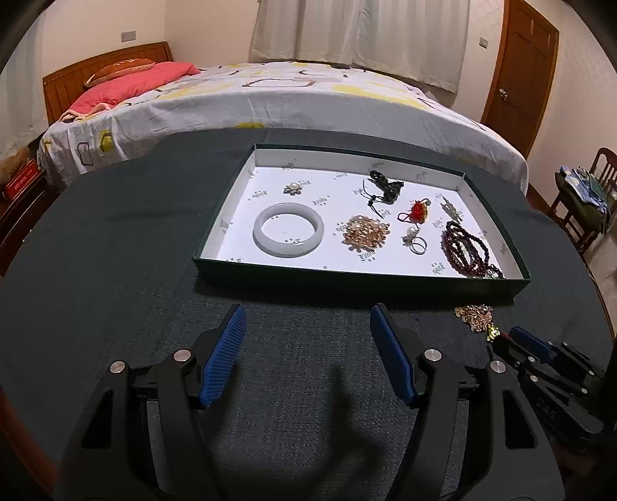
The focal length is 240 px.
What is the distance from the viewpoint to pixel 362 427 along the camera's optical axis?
122mm

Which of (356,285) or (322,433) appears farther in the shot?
(356,285)

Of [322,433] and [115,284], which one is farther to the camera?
[115,284]

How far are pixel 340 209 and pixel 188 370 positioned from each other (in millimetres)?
233

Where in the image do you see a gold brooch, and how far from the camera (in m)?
(365, 232), 0.233 m

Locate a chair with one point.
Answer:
(578, 209)

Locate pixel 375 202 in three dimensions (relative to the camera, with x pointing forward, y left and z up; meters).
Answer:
(0.282, -0.081, 0.057)

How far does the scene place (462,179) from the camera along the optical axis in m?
0.311

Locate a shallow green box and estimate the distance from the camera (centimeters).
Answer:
[424,283], 17.0 centimeters

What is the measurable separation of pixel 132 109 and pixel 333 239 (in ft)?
2.536

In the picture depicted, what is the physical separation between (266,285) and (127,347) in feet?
0.437

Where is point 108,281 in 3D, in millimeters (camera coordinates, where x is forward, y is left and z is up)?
(177, 204, -33)

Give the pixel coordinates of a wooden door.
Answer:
(521, 77)

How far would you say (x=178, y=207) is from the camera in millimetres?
256

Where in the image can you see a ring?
(418,245)

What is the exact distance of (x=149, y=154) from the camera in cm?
41.2

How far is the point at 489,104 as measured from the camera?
1.382 metres

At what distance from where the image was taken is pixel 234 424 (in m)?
0.118

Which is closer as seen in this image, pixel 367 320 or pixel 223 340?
pixel 223 340

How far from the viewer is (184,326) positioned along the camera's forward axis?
16.1cm

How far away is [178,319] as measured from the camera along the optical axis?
0.165m

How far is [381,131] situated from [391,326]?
532mm

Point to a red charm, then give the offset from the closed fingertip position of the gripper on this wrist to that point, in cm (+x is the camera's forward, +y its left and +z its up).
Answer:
(417, 212), offset (12.8, -12.8, 7.8)
